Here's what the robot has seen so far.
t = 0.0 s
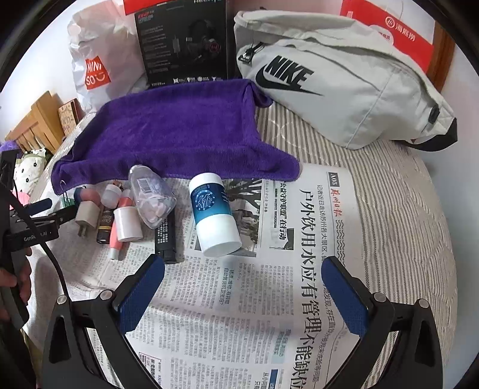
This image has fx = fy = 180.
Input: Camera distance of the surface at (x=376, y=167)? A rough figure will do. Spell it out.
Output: Twenty-three centimetres.
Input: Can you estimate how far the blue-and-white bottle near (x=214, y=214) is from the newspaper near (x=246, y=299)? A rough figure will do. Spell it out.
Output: Eight centimetres.
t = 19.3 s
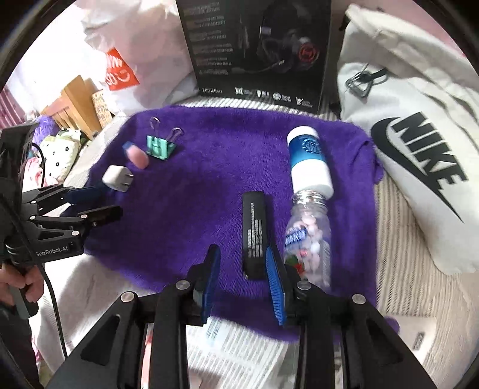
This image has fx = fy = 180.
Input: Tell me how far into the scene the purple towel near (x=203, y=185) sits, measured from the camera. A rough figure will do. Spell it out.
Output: Nineteen centimetres.
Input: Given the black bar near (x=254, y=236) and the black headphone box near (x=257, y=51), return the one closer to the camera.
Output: The black bar.
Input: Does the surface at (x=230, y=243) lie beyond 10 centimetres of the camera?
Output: Yes.
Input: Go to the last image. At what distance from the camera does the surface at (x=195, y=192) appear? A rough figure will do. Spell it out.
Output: Nineteen centimetres.
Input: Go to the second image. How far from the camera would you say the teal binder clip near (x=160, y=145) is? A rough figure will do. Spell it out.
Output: Twenty-one centimetres.
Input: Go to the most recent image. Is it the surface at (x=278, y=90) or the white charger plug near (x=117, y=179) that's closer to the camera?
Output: The white charger plug near (x=117, y=179).
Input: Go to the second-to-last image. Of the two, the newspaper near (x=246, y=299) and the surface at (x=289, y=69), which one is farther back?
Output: The surface at (x=289, y=69).
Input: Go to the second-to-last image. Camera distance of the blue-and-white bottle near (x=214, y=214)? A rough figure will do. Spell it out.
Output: Fifteen centimetres.
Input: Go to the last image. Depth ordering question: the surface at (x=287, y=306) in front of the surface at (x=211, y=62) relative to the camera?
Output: Yes.
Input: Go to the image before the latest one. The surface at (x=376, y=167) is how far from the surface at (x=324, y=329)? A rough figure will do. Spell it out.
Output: Twenty-five centimetres.
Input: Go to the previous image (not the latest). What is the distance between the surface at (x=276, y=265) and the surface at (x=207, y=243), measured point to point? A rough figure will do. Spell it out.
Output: Seven centimetres.
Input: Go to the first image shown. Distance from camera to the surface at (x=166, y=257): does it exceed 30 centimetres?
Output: No.
